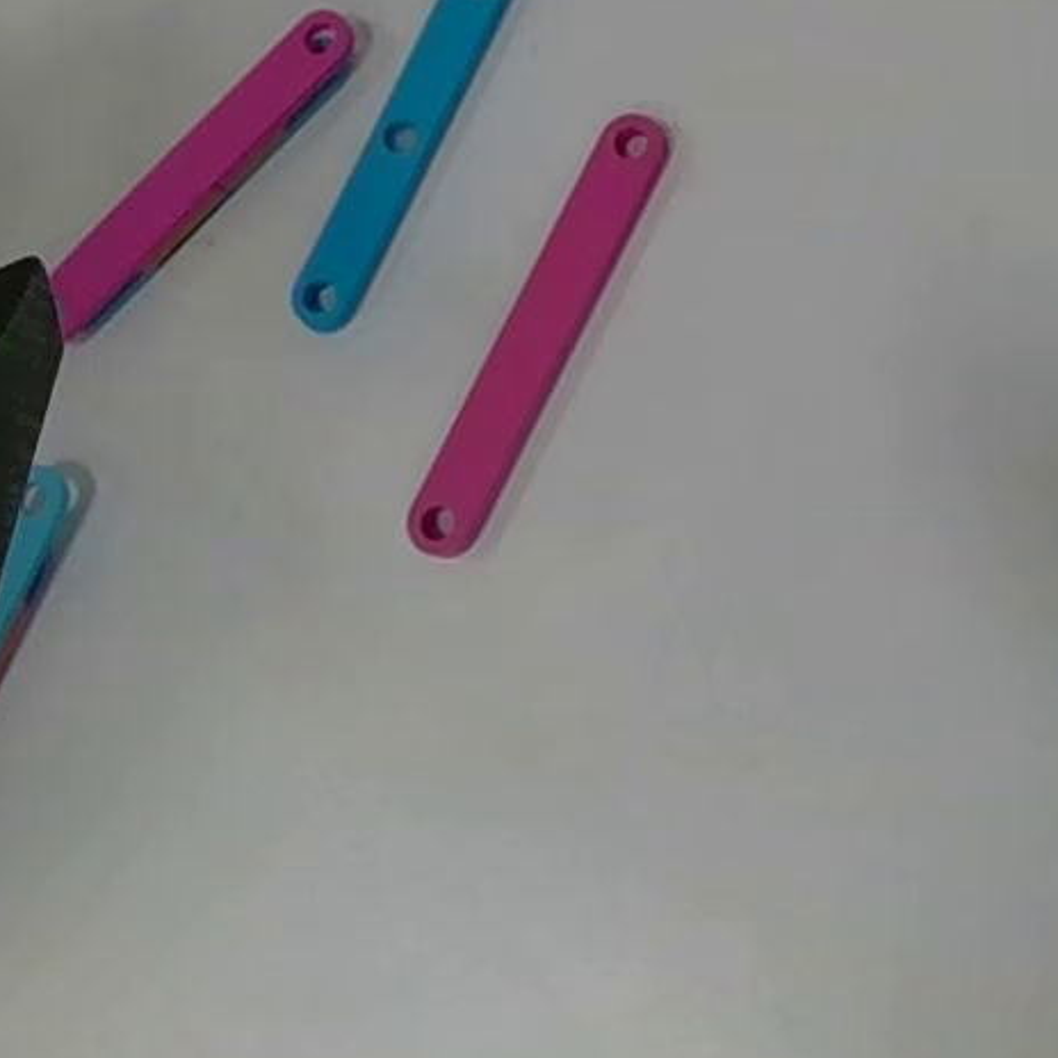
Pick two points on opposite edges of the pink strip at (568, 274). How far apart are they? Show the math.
Physical size ≈ 13.0 cm
Endpoints: (430, 552), (648, 116)
Size in pixels = √((648 - 430)² + (552 - 116)²) = 487 px
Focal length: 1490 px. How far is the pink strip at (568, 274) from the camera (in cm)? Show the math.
Depth = focal length × physical size / size in pixels = 1490 × 13.0 / 487 = 39.8 cm
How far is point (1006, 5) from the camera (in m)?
0.38
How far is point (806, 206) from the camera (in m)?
0.39
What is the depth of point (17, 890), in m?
0.40
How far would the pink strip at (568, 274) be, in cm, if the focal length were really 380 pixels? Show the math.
Depth = focal length × physical size / size in pixels = 380 × 13.0 / 487 = 10.1 cm
